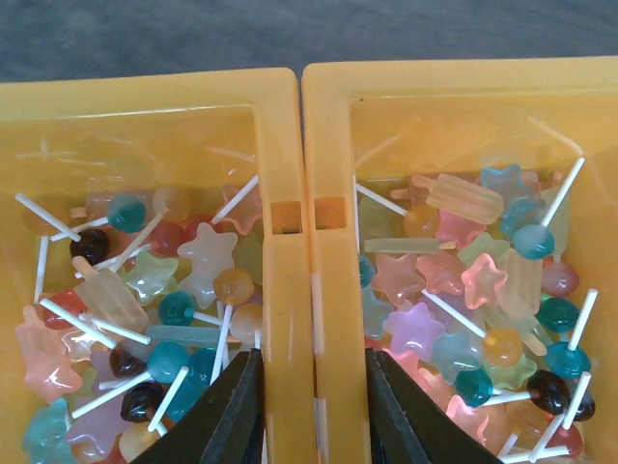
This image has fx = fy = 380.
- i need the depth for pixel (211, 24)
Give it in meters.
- Approx. 0.166 meters
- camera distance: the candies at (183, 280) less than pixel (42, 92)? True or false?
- False
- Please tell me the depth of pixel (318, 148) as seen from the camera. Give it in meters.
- Approx. 0.092 meters
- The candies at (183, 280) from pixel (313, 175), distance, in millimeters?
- Approx. 77 millimeters
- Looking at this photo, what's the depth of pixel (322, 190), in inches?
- Approx. 3.6 inches
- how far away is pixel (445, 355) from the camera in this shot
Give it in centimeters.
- Approx. 14.4 centimeters
